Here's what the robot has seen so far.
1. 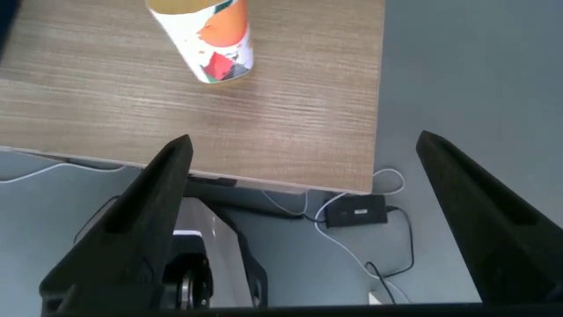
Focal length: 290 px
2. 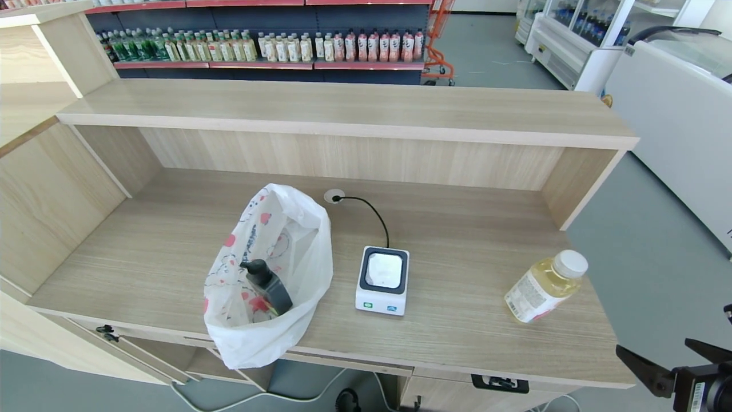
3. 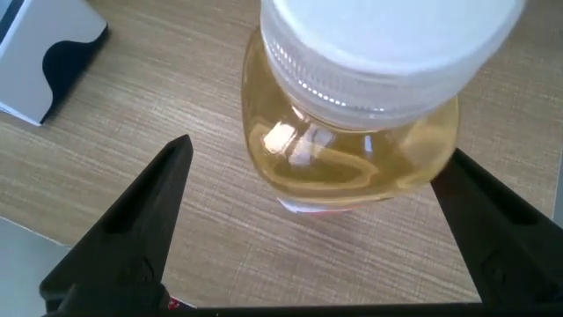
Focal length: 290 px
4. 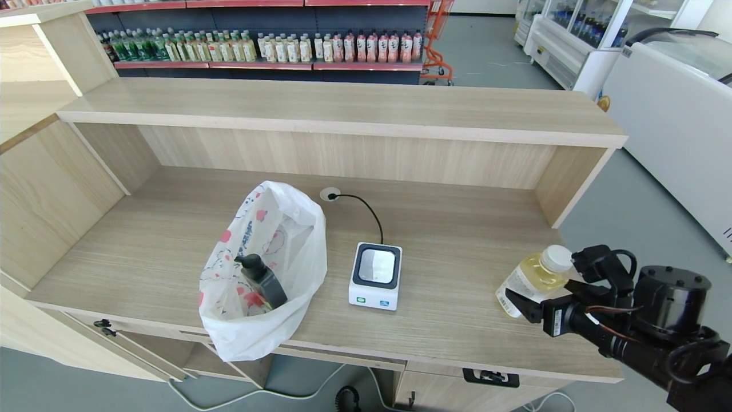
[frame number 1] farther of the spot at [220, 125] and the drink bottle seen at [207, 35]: the spot at [220, 125]
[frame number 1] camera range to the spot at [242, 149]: 279 mm
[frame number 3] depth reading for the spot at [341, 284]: 190 mm
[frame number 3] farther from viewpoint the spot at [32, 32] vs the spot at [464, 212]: the spot at [32, 32]
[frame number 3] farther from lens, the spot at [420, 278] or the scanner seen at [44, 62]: the scanner seen at [44, 62]
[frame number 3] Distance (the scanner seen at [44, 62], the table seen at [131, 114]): 71 mm
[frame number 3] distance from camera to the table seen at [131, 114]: 236 mm
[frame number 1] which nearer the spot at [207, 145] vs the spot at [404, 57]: the spot at [207, 145]
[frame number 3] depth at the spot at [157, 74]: 246 mm
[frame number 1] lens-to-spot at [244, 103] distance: 287 mm
